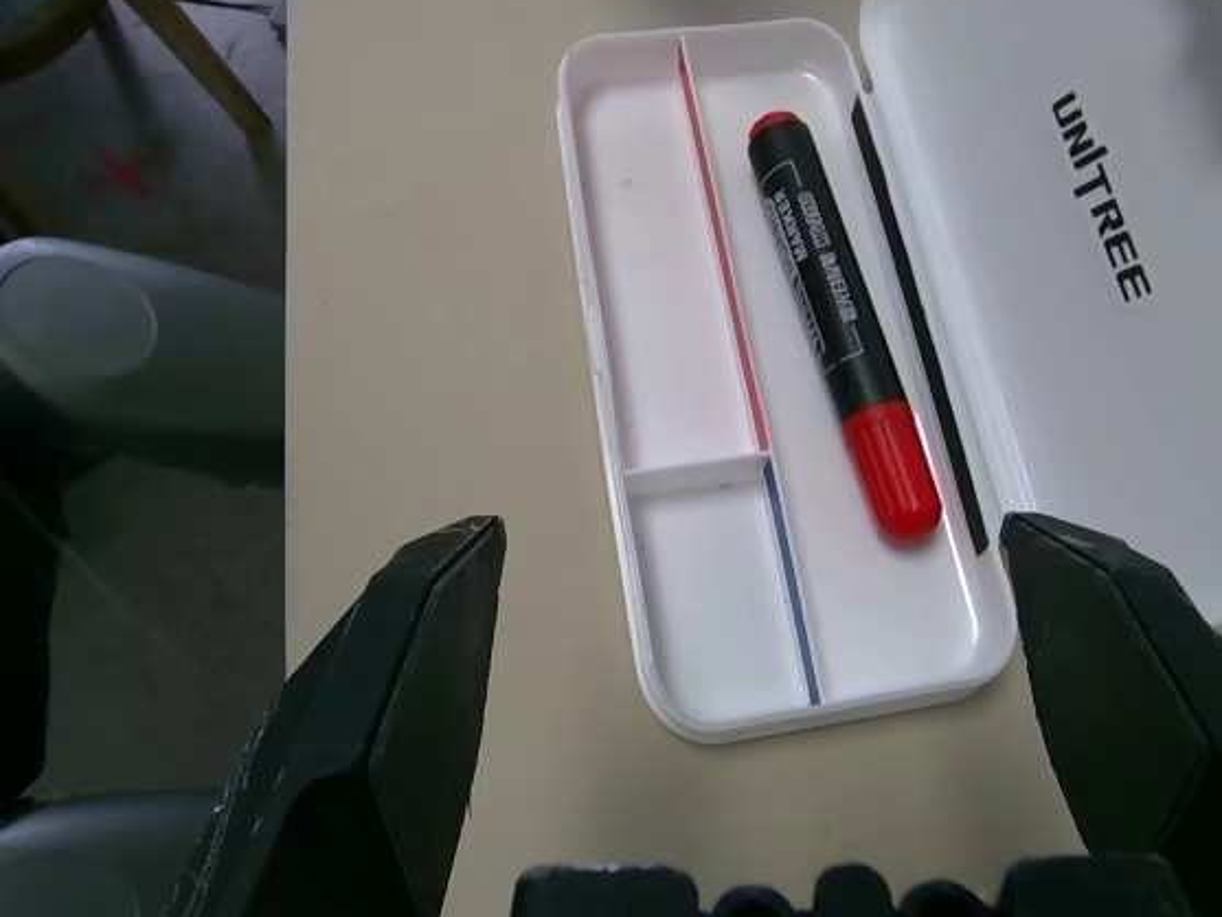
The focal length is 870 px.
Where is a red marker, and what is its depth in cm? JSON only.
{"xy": [817, 251], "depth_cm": 22.3}
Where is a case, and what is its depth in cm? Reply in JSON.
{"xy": [1128, 262], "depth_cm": 17.9}
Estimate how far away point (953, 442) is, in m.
0.21
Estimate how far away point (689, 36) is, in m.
0.25
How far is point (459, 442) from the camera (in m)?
0.22
